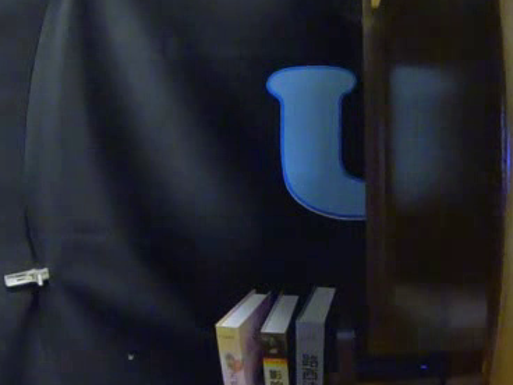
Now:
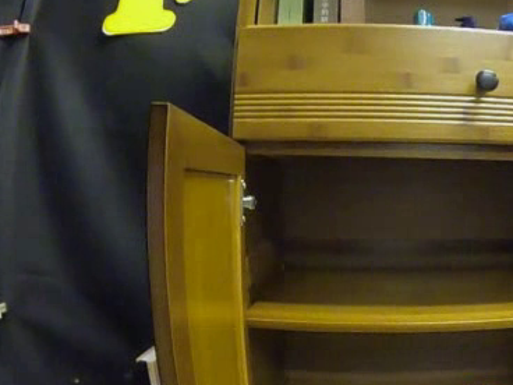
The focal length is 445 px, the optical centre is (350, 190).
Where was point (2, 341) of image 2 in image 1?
[43, 312]
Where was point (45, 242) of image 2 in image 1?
[95, 194]
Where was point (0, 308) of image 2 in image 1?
[42, 275]
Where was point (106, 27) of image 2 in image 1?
out of view
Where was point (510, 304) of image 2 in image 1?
out of view
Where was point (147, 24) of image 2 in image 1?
out of view
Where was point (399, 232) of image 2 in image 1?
out of view
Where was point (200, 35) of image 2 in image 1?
out of view
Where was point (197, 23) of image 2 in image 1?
out of view
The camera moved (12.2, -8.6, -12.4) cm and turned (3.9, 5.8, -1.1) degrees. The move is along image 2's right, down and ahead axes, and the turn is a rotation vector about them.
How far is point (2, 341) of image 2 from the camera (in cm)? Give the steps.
Match in image 1: (43, 312)
Lens distortion: too large to triangulate
Depth by eye: about 76.9 cm
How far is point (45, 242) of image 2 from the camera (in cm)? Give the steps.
Match in image 1: (95, 194)
Lens distortion: too large to triangulate
Depth by eye: about 85.6 cm
